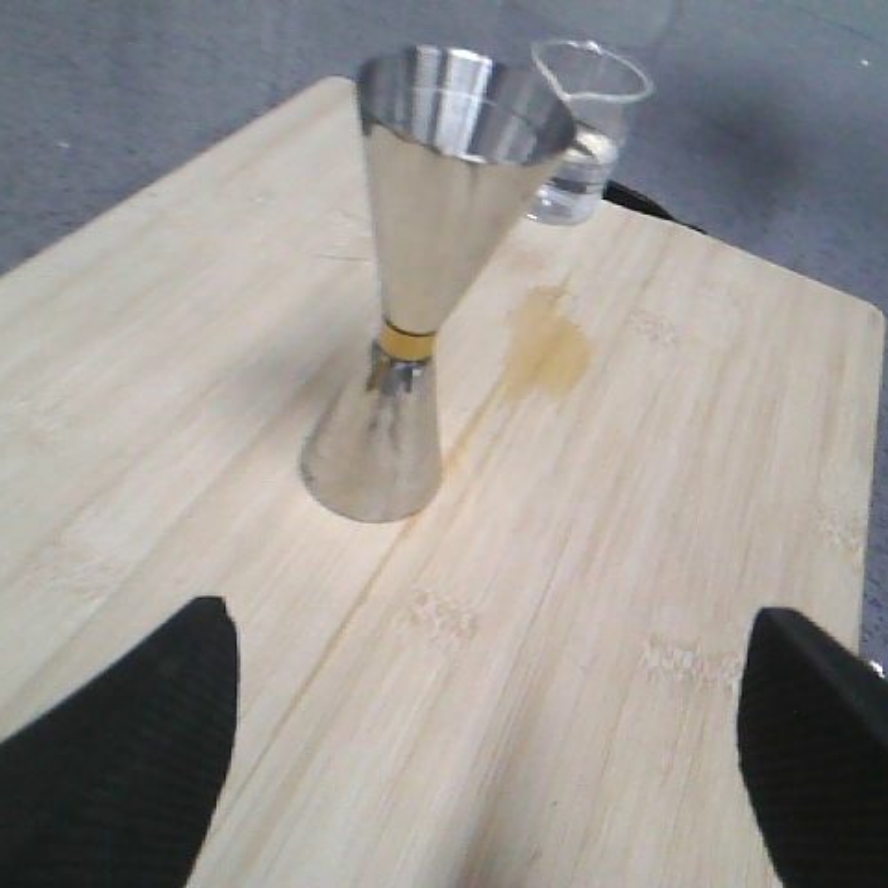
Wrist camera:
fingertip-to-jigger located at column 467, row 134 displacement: 0.005 m left, then 0.057 m up, then 0.123 m forward
